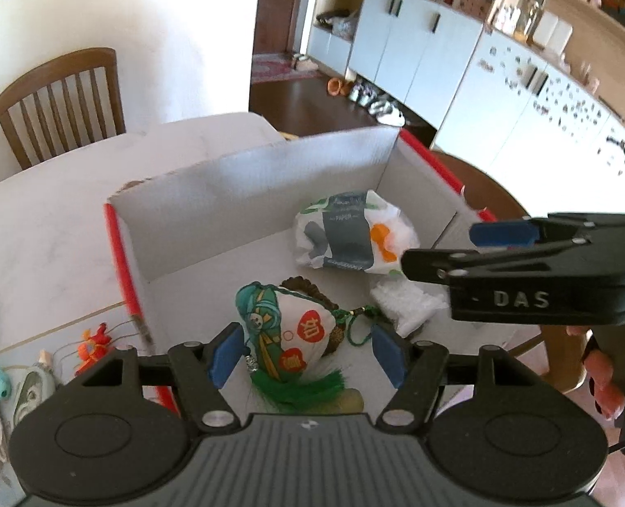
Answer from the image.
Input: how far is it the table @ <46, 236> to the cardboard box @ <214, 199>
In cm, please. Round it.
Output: ~24 cm.
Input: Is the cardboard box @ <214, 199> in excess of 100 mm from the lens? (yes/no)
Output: Yes.
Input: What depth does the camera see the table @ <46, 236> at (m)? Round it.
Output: ~0.26 m.
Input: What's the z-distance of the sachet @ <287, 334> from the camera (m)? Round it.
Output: ~0.20 m.
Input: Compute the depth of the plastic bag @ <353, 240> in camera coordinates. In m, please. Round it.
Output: ~0.26 m.
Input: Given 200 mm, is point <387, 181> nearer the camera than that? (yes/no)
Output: No.
